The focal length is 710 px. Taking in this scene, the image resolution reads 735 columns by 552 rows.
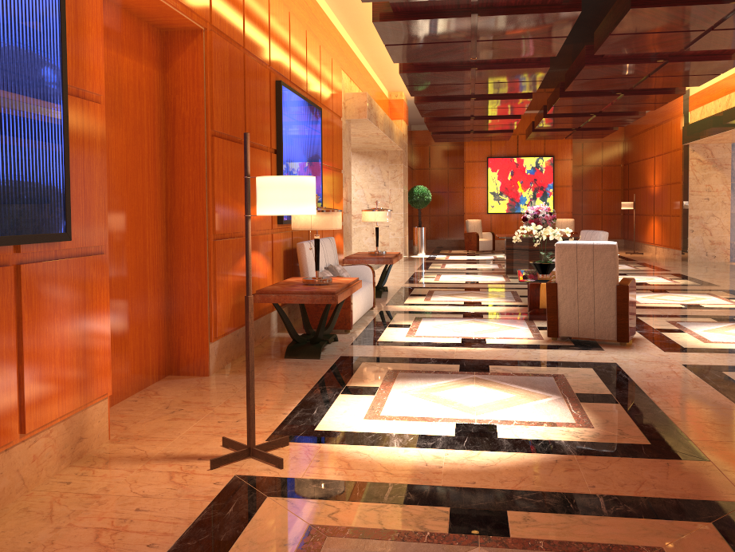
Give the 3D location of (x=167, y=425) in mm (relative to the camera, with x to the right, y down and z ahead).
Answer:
(-1184, 884, 4214)

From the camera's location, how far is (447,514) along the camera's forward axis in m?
2.99

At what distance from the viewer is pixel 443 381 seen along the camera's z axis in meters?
5.25

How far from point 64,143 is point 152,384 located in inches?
95.2

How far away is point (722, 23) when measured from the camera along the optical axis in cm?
770

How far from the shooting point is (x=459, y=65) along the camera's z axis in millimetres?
10173

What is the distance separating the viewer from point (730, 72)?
13.7 meters

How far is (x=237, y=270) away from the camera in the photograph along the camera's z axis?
5.95m

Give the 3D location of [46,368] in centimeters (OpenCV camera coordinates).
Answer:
(-149, 43, 327)

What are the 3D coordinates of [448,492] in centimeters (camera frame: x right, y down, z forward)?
(36, 96, 322)

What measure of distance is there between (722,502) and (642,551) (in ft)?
2.19

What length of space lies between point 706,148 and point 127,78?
49.3ft

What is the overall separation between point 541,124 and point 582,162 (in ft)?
23.9

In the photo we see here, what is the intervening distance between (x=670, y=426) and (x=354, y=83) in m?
9.22

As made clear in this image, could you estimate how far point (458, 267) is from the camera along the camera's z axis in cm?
1550

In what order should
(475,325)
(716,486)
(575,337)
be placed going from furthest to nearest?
(475,325) → (575,337) → (716,486)

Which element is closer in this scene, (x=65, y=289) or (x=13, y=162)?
(x=13, y=162)

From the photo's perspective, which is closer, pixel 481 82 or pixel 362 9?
pixel 362 9

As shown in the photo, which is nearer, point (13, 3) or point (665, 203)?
point (13, 3)

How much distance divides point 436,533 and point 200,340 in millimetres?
3083

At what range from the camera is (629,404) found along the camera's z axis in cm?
462

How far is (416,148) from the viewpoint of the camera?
79.0ft

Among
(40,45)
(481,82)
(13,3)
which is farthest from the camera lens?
(481,82)
